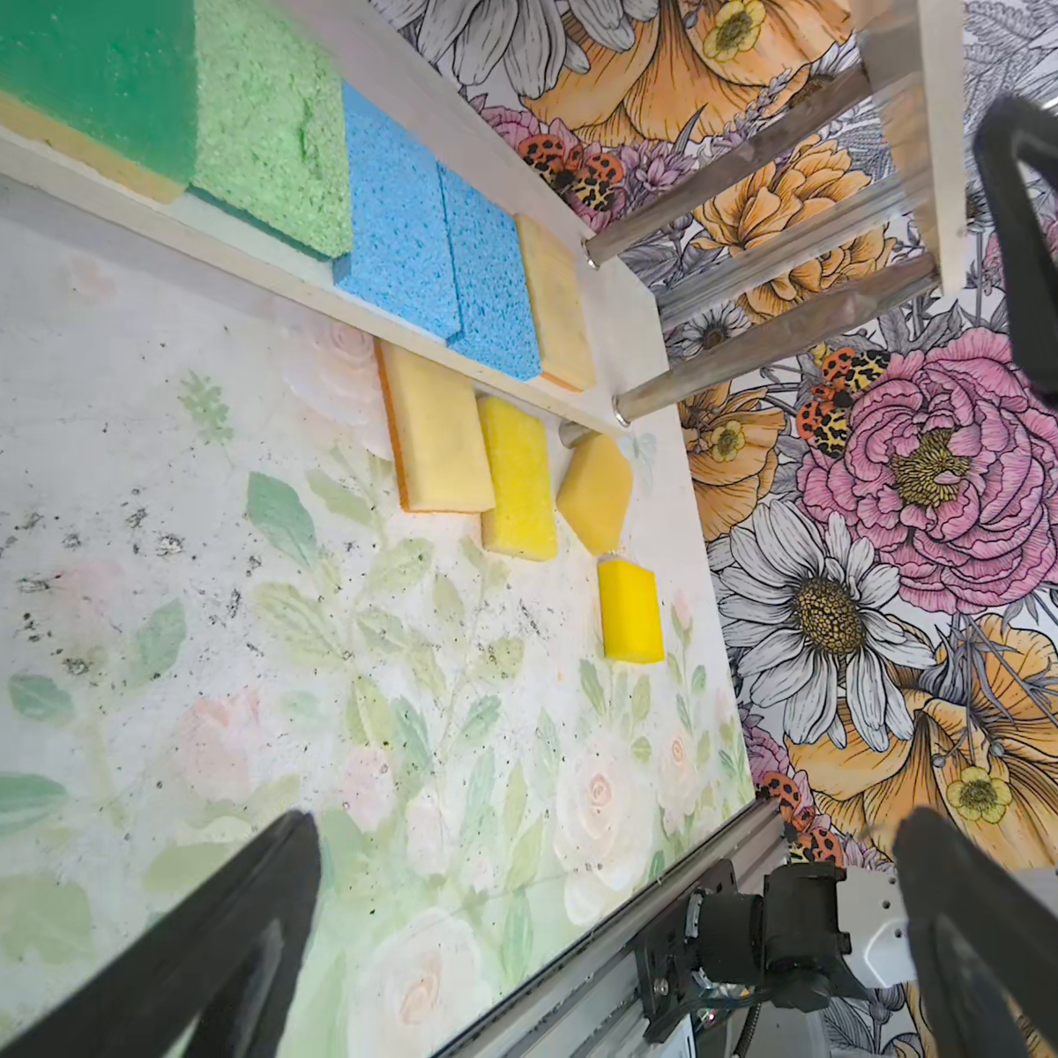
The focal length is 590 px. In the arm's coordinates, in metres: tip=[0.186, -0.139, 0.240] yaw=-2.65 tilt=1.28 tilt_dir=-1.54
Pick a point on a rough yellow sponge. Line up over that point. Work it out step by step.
Rough yellow sponge: pixel (429, 409)
Where the gripper would land: (30, 891)
Error right in the picture: about 0.100 m
Error up in the picture: about 0.262 m
Picture right, in the arm's axes = (cos(yaw), sin(yaw)) = (cos(-2.65), sin(-2.65)) = (-0.882, -0.472)
Picture up, in the arm's axes = (-sin(yaw), cos(yaw)) = (0.472, -0.882)
Move = error right * picture right + error up * picture up = 0.100 * (-0.882, -0.472) + 0.262 * (0.472, -0.882) = (0.035, -0.278) m
Goal = tip + move = (0.186, -0.139) + (0.035, -0.278) = (0.221, -0.417) m
Length of the move = sqrt(0.035^2 + (-0.278)^2) = 0.280 m
Lined up before moving (within 0.02 m)? 0.280 >= 0.02, so no
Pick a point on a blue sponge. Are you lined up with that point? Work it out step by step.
Blue sponge: pixel (500, 336)
Where the gripper would land: (30, 891)
Error right in the picture: about 0.099 m
Error up in the picture: about 0.291 m
Picture right, in the arm's axes = (cos(yaw), sin(yaw)) = (cos(-2.65), sin(-2.65)) = (-0.882, -0.472)
Picture up, in the arm's axes = (-sin(yaw), cos(yaw)) = (0.472, -0.882)
Move = error right * picture right + error up * picture up = 0.099 * (-0.882, -0.472) + 0.291 * (0.472, -0.882) = (0.050, -0.303) m
Goal = tip + move = (0.186, -0.139) + (0.050, -0.303) = (0.236, -0.442) m
Length of the move = sqrt(0.050^2 + (-0.303)^2) = 0.307 m
Lined up (within 0.02 m)? 0.307 >= 0.02, so no
